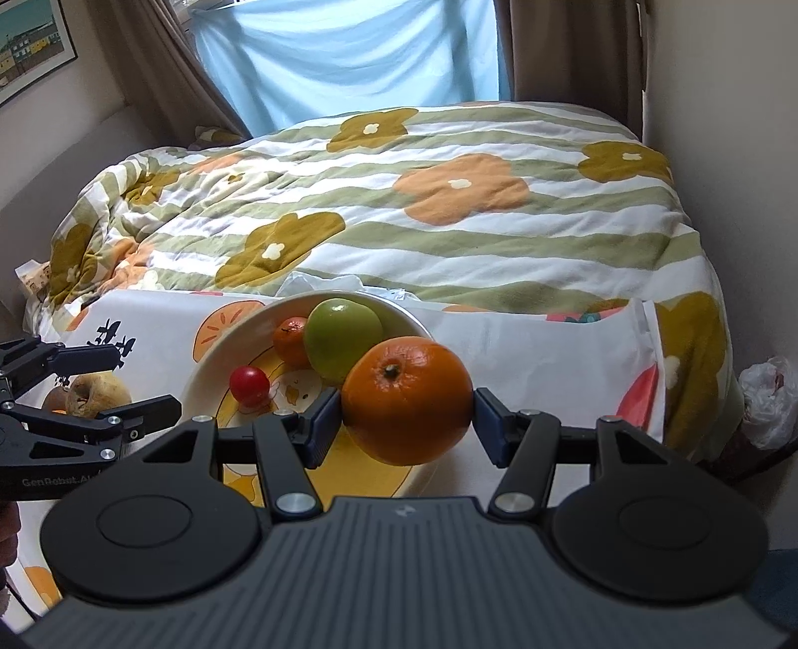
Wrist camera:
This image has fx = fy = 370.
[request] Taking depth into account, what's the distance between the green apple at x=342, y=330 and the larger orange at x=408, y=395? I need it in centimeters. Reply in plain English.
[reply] The 3D distance between the green apple at x=342, y=330 and the larger orange at x=408, y=395 comes to 12.5 cm.
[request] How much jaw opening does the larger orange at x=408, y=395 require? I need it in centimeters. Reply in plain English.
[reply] For the larger orange at x=408, y=395, the width is 4.5 cm.
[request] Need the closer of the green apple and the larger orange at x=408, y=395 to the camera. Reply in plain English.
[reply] Of the two, the green apple and the larger orange at x=408, y=395, the one nearest the camera is the larger orange.
